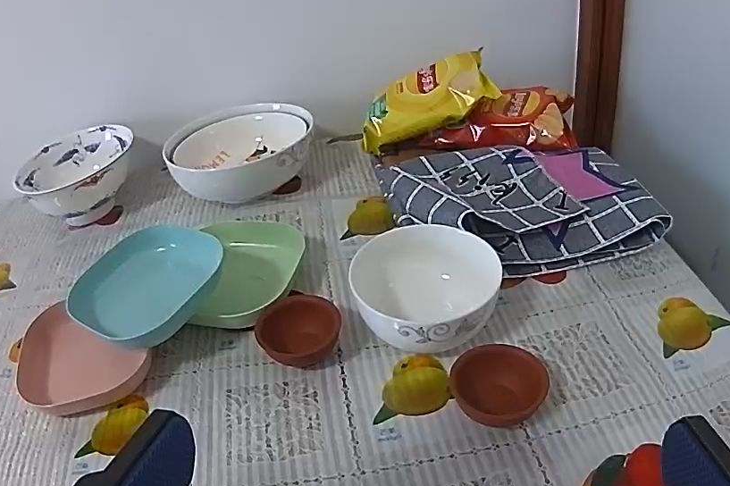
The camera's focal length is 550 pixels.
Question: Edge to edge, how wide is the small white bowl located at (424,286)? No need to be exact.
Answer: Roughly 5 inches

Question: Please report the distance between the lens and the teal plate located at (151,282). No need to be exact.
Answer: Roughly 18 inches

